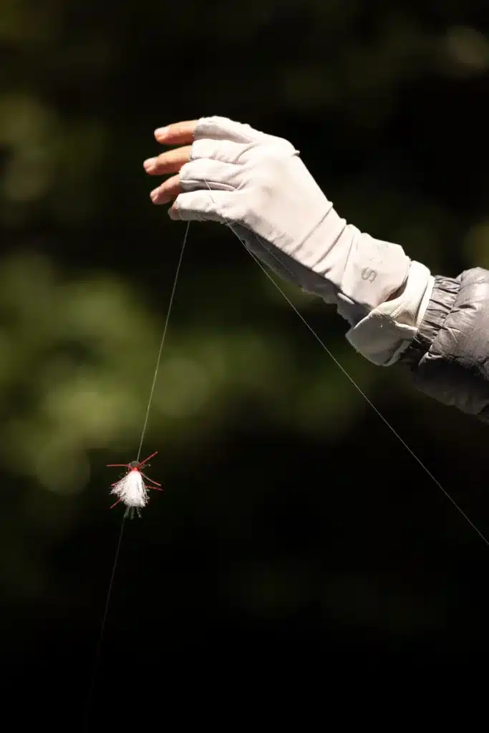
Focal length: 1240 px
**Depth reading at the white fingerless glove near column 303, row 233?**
About 0.887 meters.

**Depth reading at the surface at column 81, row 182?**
About 1.154 meters.

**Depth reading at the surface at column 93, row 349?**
About 1.133 meters.

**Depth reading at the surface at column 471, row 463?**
About 1.169 meters.

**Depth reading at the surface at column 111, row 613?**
About 1.118 meters.

